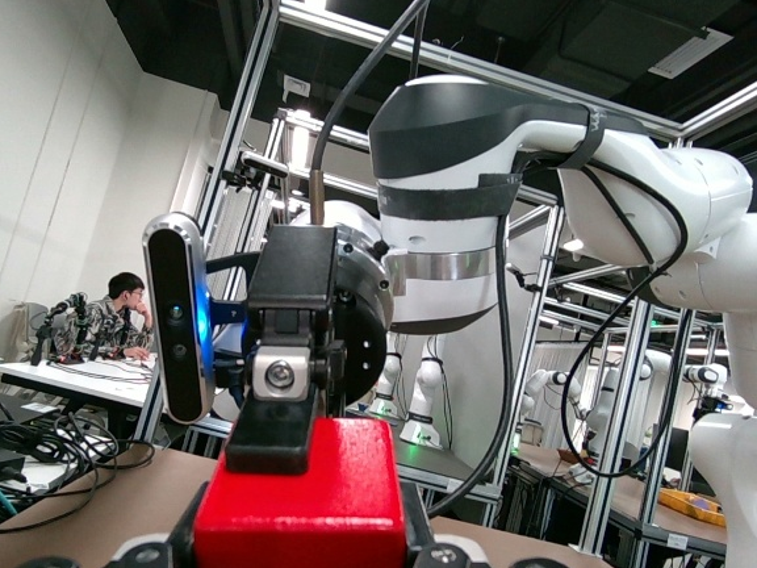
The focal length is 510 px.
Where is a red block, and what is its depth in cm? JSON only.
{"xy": [300, 550], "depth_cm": 10.8}
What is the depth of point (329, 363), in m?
0.16
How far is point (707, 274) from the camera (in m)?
0.52
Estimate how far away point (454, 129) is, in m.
0.35
